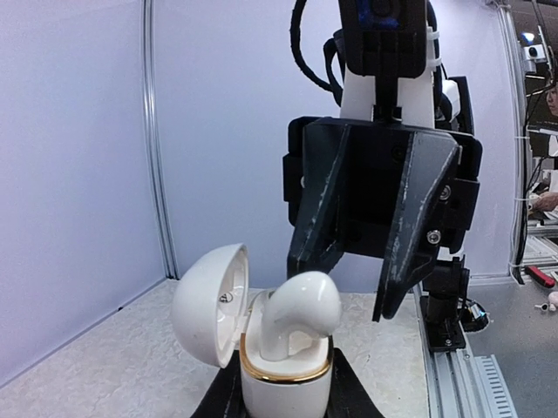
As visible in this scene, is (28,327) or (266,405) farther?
(28,327)

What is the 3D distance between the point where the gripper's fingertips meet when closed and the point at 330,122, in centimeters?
10.3

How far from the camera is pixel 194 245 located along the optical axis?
3.054 feet

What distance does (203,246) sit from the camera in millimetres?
922

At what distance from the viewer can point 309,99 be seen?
28.91 inches

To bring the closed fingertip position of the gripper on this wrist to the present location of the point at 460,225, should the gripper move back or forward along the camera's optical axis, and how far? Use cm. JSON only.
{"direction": "forward", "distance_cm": 4.2}

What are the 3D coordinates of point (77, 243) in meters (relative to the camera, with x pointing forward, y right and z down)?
(0.626, -0.485, 0.080)

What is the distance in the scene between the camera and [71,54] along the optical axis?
0.571 m

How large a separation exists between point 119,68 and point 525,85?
108.0 cm

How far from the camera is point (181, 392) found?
41.8 cm

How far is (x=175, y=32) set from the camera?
31.60 inches

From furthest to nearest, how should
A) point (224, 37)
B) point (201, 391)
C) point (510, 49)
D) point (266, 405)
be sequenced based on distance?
point (224, 37) → point (510, 49) → point (201, 391) → point (266, 405)

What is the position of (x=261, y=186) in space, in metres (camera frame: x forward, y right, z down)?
(0.823, -0.050, -0.062)

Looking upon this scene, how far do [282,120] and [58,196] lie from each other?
1.906 ft

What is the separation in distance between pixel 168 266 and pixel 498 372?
0.941 metres

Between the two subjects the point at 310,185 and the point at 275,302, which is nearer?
the point at 275,302

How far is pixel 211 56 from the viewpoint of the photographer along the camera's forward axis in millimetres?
786

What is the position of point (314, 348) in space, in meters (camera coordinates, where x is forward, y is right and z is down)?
(0.063, 0.008, 0.031)

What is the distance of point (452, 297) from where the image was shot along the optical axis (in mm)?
493

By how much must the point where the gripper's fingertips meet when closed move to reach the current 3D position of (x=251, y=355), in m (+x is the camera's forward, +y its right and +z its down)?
(-0.031, -0.008, -0.018)

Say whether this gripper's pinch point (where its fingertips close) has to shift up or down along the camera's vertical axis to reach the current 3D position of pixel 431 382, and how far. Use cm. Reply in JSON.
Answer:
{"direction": "down", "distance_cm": 21.4}

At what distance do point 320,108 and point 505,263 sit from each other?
63.8 centimetres

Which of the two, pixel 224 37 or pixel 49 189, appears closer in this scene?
pixel 49 189

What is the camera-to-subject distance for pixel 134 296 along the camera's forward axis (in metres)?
0.808

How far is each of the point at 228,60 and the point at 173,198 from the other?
44.6 centimetres

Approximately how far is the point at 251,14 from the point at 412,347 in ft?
2.885

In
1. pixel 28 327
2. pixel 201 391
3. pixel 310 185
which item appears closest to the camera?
pixel 310 185
